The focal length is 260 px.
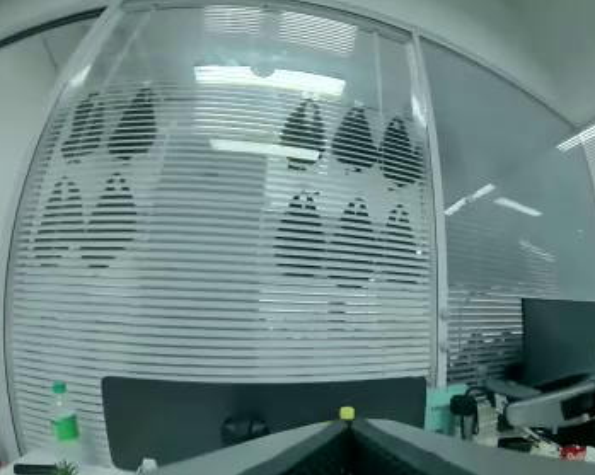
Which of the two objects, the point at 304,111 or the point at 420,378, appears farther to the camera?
the point at 304,111

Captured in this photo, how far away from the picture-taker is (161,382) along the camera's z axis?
1.559 feet

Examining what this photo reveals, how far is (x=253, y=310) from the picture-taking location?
619mm

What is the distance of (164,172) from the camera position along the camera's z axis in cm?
70.3

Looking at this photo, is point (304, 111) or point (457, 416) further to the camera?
point (304, 111)

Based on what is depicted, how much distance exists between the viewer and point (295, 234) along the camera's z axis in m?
0.70

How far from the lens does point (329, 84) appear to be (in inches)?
33.76

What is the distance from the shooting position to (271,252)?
672mm

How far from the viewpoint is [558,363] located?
0.47 metres

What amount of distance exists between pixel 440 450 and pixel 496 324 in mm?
892

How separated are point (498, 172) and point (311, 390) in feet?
3.41

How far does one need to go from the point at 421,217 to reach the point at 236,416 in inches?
29.59

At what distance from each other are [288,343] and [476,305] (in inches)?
23.74

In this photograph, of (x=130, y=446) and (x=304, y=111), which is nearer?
(x=130, y=446)

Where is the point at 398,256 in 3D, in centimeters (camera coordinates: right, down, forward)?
(29.1, 4.8, 71.0)

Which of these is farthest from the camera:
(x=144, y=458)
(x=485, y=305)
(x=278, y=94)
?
(x=278, y=94)

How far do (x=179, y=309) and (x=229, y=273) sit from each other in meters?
0.15

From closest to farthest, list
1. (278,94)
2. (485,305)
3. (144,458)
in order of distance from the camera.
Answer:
(144,458) → (485,305) → (278,94)

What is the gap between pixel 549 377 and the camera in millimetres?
449

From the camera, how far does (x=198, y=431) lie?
449 millimetres

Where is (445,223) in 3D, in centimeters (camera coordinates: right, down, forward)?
(46.1, -5.9, 73.5)

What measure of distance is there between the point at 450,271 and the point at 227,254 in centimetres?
64.6

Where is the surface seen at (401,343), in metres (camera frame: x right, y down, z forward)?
(0.283, 0.286, 0.622)
